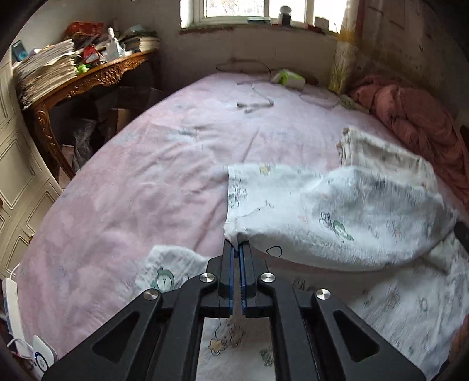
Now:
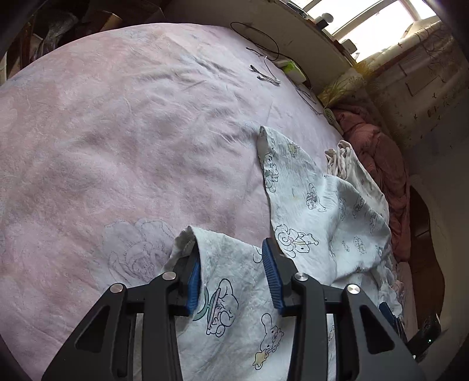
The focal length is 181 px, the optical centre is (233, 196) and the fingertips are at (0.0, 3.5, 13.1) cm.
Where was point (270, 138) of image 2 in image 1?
[234, 174]
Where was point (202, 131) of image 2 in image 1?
[175, 196]
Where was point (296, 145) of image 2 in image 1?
[271, 165]
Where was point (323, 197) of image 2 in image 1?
[308, 198]
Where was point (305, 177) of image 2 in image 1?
[285, 187]
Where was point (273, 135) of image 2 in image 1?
[238, 170]
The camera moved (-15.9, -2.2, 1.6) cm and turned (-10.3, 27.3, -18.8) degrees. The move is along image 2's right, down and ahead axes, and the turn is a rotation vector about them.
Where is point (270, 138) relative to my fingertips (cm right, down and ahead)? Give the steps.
Match in image 1: (234, 174)
Lens distortion: small
Without the rotation = (234, 174) rotated by (10.3, -27.3, 18.8) degrees = (155, 121)
Shift in x = 155 − 270 = -115 px
Pixels from centre = 155 − 233 = -78 px
Depth = (focal length × move right − pixels from centre × move ahead) ÷ shift = (181 × (-15.9) − (-78) × 1.6) ÷ (-115) = (-2877.9 − (-124.8)) ÷ (-115) = -2753.1 ÷ (-115) = 23.9 cm
Right of the camera ≈ 5.2 cm
Down from the camera ≈ -8.1 cm
From the fingertips = (right, down, depth) − fingertips = (5.2, -8.1, 23.9) − (0.0, 3.5, 13.1) = (5.2, -11.6, 10.8) cm
If I closed now, would that point be between the fingertips? no
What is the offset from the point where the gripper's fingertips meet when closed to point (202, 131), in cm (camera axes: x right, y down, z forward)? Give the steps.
Match in image 1: (175, 196)
Lens distortion: small
Without the rotation = (175, 196) rotated by (10.3, -27.3, 18.8) degrees = (60, 113)
Shift in x = 60 − 202 = -142 px
Pixels from centre = 60 − 233 = -173 px
Depth = (focal length × move right − pixels from centre × move ahead) ÷ shift = (181 × (-15.9) − (-173) × 1.6) ÷ (-142) = (-2877.9 − (-276.8)) ÷ (-142) = -2601.1 ÷ (-142) = 18.3 cm
Right of the camera ≈ -3.3 cm
Down from the camera ≈ -7.0 cm
From the fingertips = (right, down, depth) − fingertips = (-3.3, -7.0, 18.3) − (0.0, 3.5, 13.1) = (-3.3, -10.5, 5.2) cm
If I closed now, would that point be between the fingertips? no
